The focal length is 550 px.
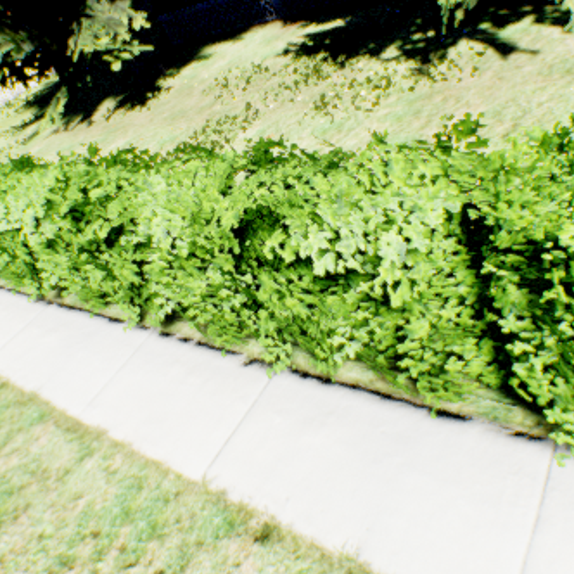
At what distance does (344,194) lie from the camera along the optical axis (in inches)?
147

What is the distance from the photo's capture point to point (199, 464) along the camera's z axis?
14.8 ft

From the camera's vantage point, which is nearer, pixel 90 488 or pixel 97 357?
pixel 90 488

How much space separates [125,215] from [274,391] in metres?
2.02

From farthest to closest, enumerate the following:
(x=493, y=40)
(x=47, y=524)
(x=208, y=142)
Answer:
(x=208, y=142), (x=493, y=40), (x=47, y=524)

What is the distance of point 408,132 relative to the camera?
756cm

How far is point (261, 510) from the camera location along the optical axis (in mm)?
4035

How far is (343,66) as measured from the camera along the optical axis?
1056 cm

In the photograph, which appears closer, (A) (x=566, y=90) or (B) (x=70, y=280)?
(B) (x=70, y=280)

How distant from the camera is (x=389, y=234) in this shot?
3.17 metres

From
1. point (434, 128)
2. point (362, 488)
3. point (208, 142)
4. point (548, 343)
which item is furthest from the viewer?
point (208, 142)

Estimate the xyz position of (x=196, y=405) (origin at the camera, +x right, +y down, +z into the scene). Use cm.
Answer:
(-82, 102, 501)

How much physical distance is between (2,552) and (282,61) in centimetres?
1092

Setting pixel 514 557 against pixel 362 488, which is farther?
pixel 362 488

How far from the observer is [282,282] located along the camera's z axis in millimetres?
4022

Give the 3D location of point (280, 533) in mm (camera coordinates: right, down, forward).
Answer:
(-52, 1599, 3857)

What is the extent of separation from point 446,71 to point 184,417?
6772mm

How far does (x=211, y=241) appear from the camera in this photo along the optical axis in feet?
14.0

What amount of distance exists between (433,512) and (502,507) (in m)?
0.40

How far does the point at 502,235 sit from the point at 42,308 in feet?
20.9

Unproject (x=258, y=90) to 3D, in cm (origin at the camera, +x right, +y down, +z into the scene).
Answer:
(-62, -421, 1136)

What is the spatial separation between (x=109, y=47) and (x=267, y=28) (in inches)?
219

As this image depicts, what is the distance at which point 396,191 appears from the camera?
344 cm
